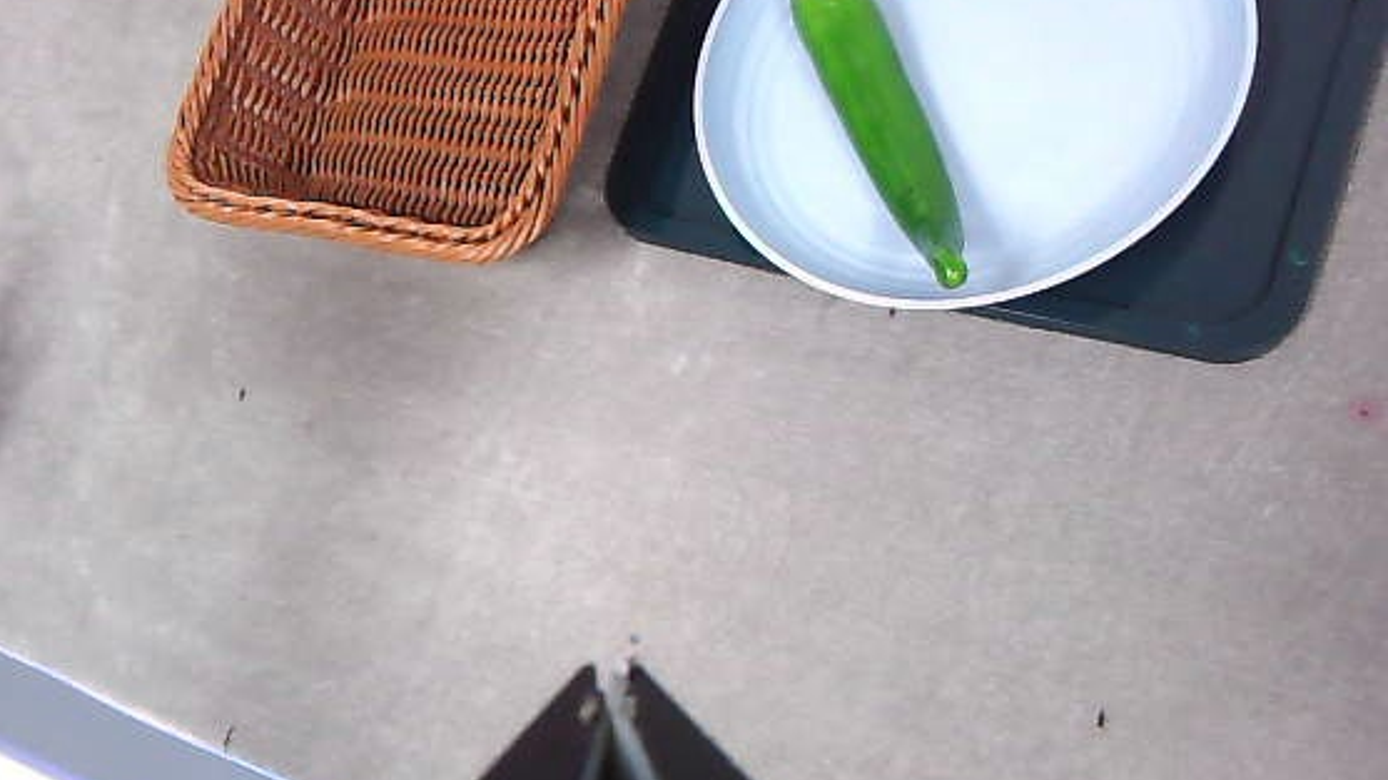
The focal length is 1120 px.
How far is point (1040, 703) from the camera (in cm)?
38.3
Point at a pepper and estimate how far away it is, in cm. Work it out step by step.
Pixel: (843, 26)
Endpoints: (845, 123), (912, 92)
Size in the image = sqrt((912 - 845)**2 + (123 - 92)**2) = 74 px
True size ~ 2.6 cm
Distance = focal length * true size / size in the image = 1120 * 2.6 / 74 = 39.4 cm
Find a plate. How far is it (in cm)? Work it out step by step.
Pixel: (1070, 18)
Endpoints: (696, 95), (1247, 95)
Size in the image = 1247 - 696 = 551 px
True size ~ 19.5 cm
Distance = focal length * true size / size in the image = 1120 * 19.5 / 551 = 39.6 cm
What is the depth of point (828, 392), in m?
0.44
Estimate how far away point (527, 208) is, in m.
0.43
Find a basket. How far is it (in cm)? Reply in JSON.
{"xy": [394, 88], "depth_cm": 53.5}
